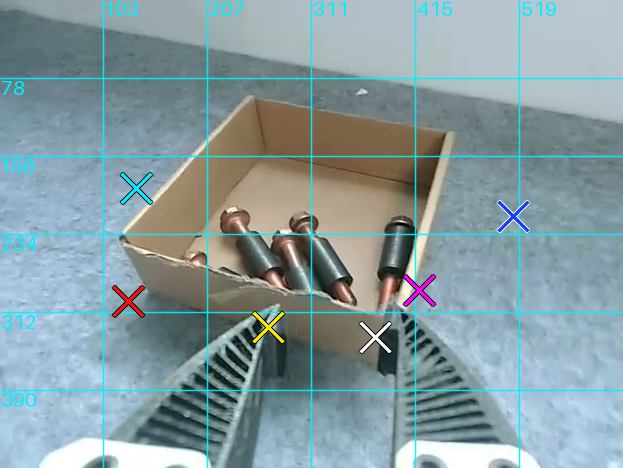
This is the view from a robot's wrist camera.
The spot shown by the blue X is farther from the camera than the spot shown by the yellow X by 19 cm.
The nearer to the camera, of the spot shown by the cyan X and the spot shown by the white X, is the spot shown by the white X.
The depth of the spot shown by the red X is 27 cm.
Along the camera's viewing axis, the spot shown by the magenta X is 27 cm out.
